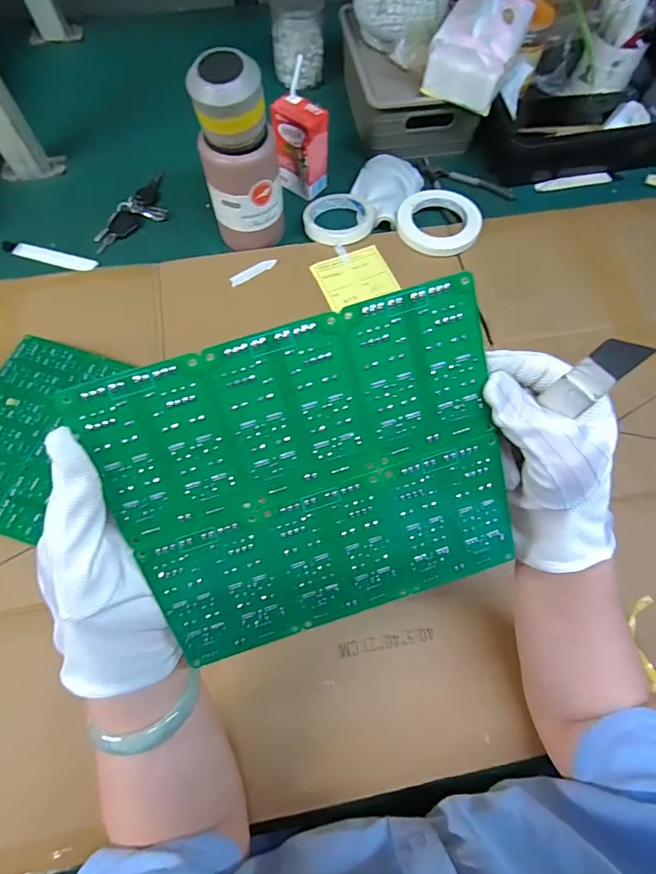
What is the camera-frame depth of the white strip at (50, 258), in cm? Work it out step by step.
Opposite edges: (2, 245), (96, 268)
Real size parallel to the image plane ≈ 13.3 cm
Apparent size = sqrt((96 - 2)^2 + (268 - 245)^2) = 97 px
Focal length ≈ 440 px
Depth = focal length * real size / apparent size = 440 * 13.3 / 97 = 60.3 cm
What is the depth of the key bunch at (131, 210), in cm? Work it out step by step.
Opposite edges: (162, 175), (97, 254)
Real size parallel to the image plane ≈ 14.8 cm
Apparent size = sqrt((162 - 97)^2 + (254 - 175)^2) = 102 px
Depth = focal length * real size / apparent size = 440 * 14.8 / 102 = 63.8 cm
